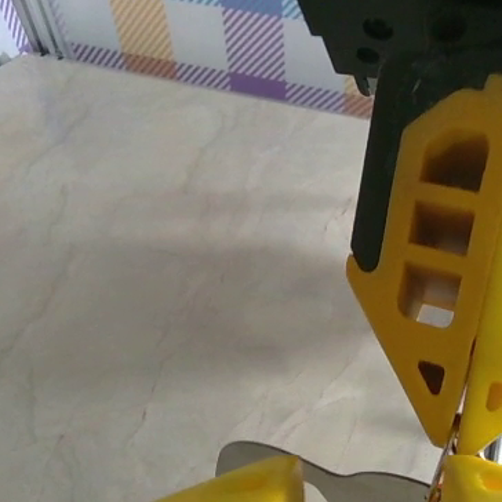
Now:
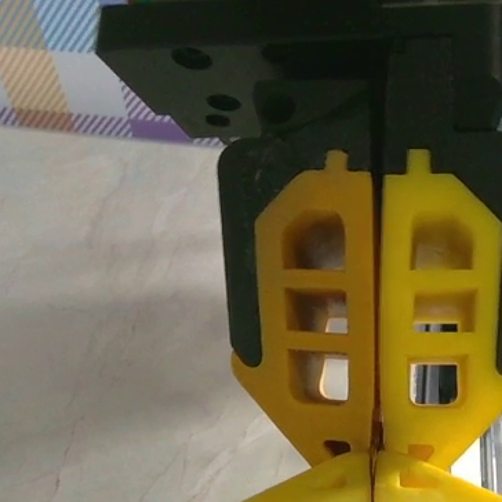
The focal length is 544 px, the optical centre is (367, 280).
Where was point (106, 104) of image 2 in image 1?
[209, 55]
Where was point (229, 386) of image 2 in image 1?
[310, 346]
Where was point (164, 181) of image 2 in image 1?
[260, 137]
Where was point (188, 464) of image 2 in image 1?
[265, 416]
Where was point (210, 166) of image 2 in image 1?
[305, 126]
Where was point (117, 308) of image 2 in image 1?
[208, 256]
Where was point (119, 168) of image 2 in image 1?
[218, 120]
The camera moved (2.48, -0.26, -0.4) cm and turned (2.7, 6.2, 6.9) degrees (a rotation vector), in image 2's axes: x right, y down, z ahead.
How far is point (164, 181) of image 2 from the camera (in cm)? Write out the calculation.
In image 1: (260, 137)
Lens distortion: small
With the camera's turn undone = (260, 137) rotated by (-2.7, -6.2, -6.9) degrees = (184, 178)
Shift in x = 184 - 164 = 20 px
Pixels from centre = 184 - 367 = -183 px
Depth = (focal length × move right - pixels from centre × move ahead) / shift = (544 × 2.48 - (-183) × (-0.4)) / 20 = (1349.12 - 73.2) / 20 = 1275.92 / 20 = 63.8 cm
